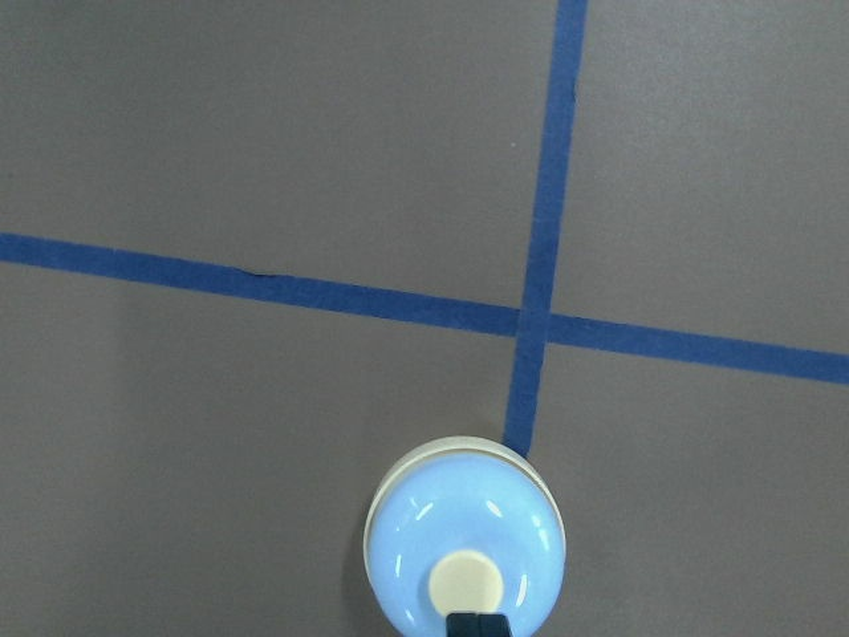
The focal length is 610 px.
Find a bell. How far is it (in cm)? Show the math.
Position in the image: (464, 538)
Endpoints: (364, 536), (564, 536)
Size in pixels = 564 − 364 = 200 px
Real size ≈ 6.0 cm
Depth = focal length × real size ÷ size in pixels = 610 × 6.0 ÷ 200 = 18.3 cm
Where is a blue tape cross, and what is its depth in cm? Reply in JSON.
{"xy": [533, 323], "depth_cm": 20.8}
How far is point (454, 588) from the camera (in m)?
0.167
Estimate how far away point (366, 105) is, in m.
0.209
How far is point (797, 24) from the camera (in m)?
0.207
